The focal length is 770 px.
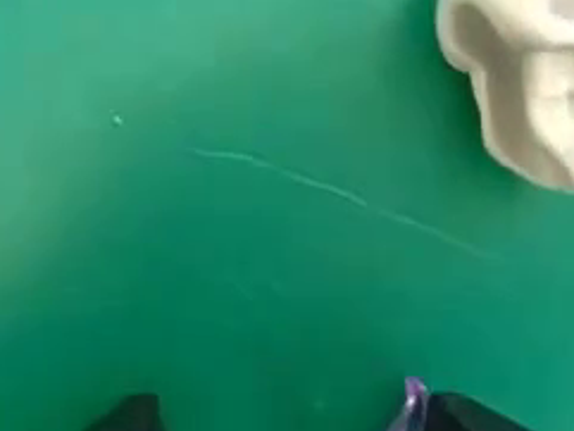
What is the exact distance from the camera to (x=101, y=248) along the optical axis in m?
0.100

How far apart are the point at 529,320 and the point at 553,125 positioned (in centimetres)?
2.8

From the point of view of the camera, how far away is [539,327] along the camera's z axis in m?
0.109

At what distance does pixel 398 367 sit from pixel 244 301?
2.3 cm

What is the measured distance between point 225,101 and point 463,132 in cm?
3.1

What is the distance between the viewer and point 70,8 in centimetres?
9.7

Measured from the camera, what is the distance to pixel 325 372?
10.5cm

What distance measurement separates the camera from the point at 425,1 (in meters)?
0.103

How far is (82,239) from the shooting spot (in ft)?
0.325

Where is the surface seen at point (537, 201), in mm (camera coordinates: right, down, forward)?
(33, -2, 107)

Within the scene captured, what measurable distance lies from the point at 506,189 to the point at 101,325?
57mm

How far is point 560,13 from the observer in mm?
94

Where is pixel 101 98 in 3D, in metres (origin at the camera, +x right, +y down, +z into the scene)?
(-0.024, -0.015, 0.098)

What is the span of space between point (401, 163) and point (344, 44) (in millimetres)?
17

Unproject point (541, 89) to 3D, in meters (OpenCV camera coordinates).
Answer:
(0.029, -0.014, 0.095)

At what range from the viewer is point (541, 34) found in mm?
92

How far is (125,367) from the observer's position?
0.332 ft
